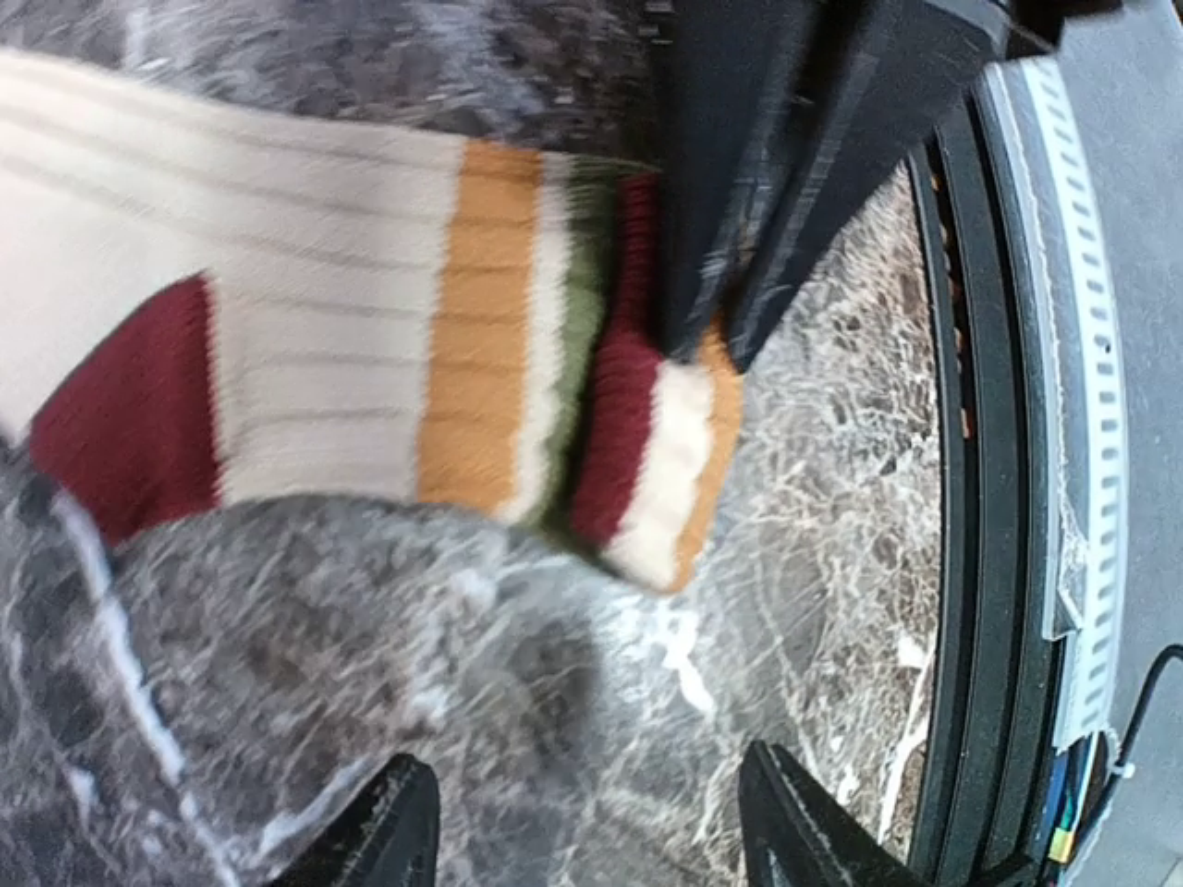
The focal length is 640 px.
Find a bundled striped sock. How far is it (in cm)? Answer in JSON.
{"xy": [668, 416], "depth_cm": 10.8}
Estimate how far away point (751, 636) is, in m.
0.137
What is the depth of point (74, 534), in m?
0.095
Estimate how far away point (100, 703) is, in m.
0.095
